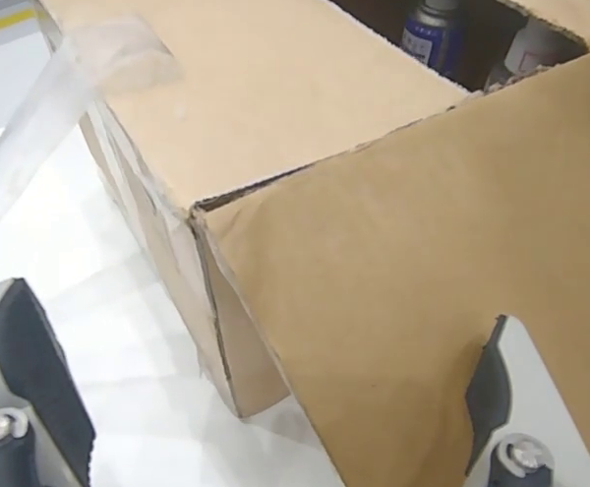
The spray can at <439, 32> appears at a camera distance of thirty-four centimetres.
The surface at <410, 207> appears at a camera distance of fourteen centimetres.
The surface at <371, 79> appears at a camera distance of eighteen centimetres.
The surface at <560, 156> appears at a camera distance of sixteen centimetres.
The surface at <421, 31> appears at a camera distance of thirty-four centimetres.
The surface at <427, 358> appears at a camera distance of thirteen centimetres.
